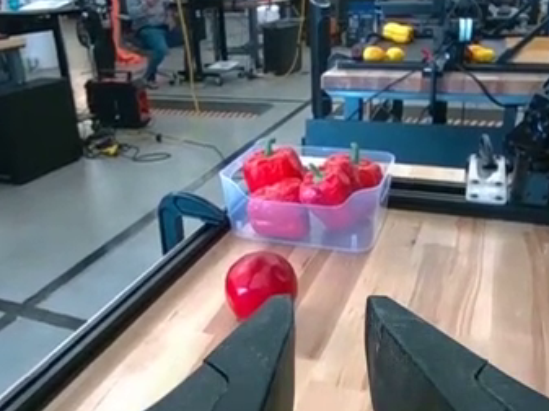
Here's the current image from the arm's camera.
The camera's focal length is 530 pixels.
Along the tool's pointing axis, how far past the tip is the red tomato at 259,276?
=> Approximately 0.336 meters.
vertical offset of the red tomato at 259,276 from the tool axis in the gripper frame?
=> Down by 0.144 meters.
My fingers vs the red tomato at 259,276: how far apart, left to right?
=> Left by 0.036 meters.
